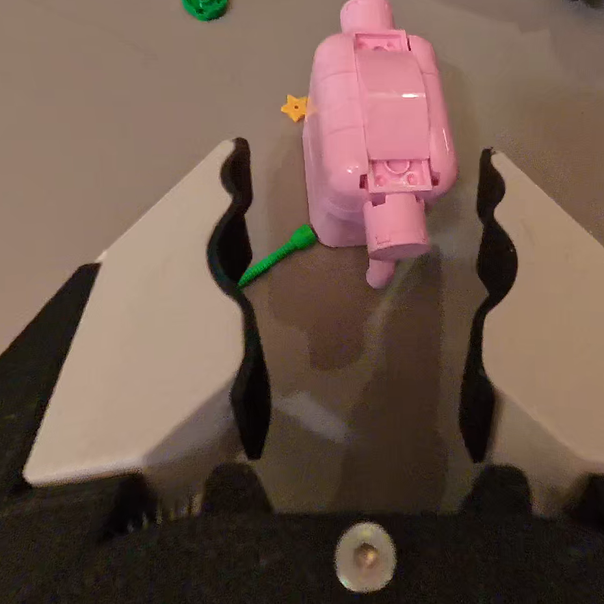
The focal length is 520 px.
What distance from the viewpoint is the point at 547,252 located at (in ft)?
0.293

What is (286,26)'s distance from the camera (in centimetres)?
18.0

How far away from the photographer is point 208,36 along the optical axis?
177 mm

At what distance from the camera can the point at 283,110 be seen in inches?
6.72

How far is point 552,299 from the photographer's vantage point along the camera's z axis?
81mm

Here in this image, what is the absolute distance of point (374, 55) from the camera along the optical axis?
0.125 meters

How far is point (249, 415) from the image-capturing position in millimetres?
79

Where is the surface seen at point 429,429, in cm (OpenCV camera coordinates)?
(3.9, 3.5, 15.8)

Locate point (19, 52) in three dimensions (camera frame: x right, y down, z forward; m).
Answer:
(-0.090, -0.083, 0.171)

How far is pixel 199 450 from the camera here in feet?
0.238

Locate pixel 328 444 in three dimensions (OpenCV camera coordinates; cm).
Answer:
(0.9, 3.7, 15.6)

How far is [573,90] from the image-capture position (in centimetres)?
18.4
